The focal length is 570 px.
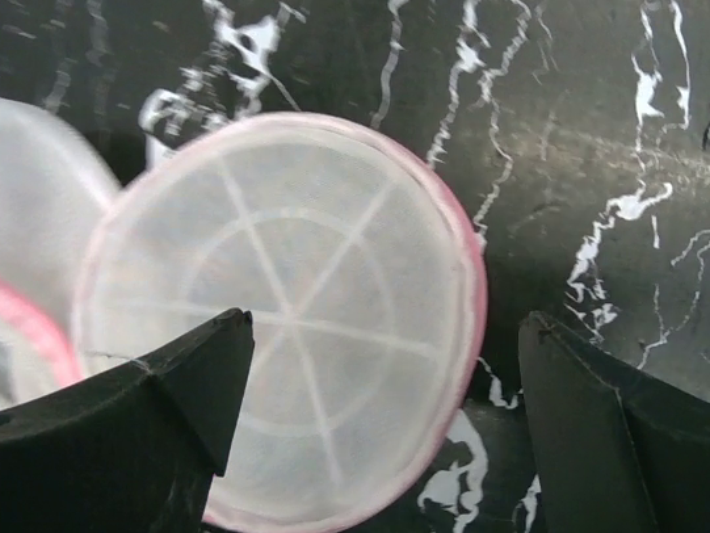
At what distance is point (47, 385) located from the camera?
0.783ft

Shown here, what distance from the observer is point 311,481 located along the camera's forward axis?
0.222 m

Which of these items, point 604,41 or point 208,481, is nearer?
point 208,481

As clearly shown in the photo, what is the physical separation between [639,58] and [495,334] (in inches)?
4.40

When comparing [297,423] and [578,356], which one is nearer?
[578,356]

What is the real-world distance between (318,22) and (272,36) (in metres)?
0.021

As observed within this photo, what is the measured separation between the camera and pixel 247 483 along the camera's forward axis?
0.230 m

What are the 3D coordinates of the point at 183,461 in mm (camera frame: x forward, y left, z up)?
(106, 31, -35)

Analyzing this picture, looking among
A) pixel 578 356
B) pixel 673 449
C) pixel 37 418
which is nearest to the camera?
pixel 673 449

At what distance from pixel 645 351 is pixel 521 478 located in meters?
0.067

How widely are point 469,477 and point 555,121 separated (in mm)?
139

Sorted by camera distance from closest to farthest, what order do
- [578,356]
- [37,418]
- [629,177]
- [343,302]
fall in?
[37,418]
[578,356]
[629,177]
[343,302]

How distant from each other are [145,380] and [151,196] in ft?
0.452

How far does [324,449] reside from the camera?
0.225 metres

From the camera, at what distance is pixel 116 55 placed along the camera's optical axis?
261 mm

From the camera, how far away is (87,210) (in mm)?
230

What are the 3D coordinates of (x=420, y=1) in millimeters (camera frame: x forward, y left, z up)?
(214, -25, 101)

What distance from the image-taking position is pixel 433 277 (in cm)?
21.1

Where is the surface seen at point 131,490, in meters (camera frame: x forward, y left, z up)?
(0.087, 0.033, -0.033)

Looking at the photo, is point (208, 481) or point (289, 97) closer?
point (208, 481)

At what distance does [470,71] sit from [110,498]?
0.182 meters

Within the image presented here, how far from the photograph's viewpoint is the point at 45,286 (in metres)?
0.231

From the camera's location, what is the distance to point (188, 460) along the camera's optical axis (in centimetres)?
10.9
